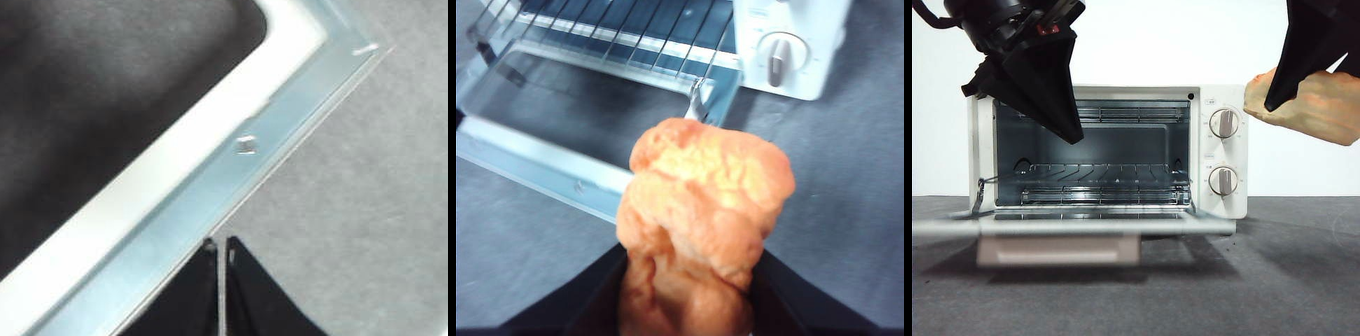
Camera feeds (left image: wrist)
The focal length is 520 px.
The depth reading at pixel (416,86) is 12 inches.
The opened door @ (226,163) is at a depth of 9 inches.
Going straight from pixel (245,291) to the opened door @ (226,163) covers 5 inches.
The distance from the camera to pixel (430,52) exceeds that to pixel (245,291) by 8 inches.
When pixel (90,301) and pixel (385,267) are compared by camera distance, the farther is pixel (385,267).
